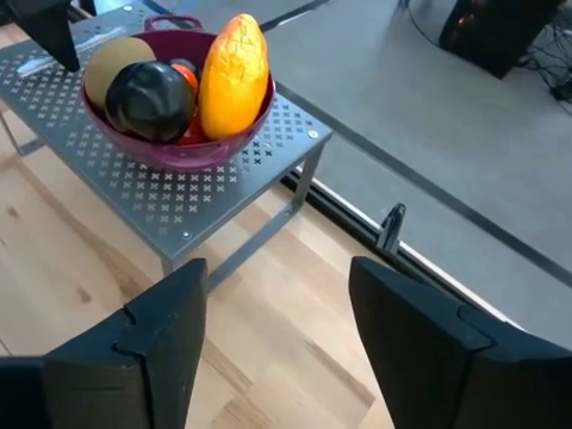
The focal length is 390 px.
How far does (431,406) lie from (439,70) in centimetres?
260.3

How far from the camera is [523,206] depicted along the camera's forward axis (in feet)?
6.06

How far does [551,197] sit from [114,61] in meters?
2.13

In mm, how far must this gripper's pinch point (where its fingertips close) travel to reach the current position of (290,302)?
332

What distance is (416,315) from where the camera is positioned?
0.07m

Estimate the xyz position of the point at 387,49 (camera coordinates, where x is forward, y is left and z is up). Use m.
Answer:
(2.402, -0.610, 1.000)

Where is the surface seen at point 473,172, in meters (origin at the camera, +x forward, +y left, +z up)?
(1.915, -0.880, 0.200)

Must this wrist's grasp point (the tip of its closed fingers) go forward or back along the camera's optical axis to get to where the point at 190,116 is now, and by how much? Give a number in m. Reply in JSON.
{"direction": "forward", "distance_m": 0.142}

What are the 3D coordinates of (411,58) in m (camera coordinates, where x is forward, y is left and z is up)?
(2.380, -0.743, 0.928)

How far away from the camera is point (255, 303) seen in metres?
0.42

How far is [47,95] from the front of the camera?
0.36 metres

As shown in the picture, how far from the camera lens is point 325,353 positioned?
0.41m

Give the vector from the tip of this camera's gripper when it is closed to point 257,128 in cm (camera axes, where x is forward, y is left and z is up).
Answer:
(18.1, 2.2, 8.2)

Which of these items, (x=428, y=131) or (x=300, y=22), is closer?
(x=428, y=131)

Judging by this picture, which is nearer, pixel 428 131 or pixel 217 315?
pixel 217 315

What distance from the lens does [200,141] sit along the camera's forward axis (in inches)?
10.99

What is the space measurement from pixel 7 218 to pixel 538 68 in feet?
9.58

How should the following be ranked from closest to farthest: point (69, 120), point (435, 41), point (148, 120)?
point (148, 120) → point (69, 120) → point (435, 41)

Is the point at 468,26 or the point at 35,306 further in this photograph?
the point at 468,26

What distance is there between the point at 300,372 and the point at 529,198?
1873mm

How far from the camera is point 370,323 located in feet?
0.31

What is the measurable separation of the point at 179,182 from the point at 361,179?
1.49m

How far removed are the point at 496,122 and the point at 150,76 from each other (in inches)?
91.53

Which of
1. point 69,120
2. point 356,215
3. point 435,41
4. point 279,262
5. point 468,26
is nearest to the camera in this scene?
point 69,120

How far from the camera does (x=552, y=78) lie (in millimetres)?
2469

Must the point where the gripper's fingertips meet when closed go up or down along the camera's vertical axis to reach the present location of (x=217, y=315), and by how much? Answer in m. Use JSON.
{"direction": "down", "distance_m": 0.089}

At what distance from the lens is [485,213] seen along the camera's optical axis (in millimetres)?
1777
